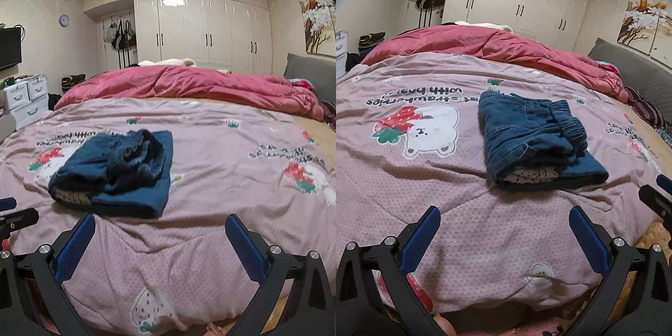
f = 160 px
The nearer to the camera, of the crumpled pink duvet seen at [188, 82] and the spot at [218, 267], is the spot at [218, 267].
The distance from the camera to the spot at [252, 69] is 210.6 cm.
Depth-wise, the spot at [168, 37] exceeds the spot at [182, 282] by 184.0 cm.
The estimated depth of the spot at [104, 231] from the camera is 18.0 cm.
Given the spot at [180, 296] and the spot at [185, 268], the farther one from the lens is the spot at [185, 268].
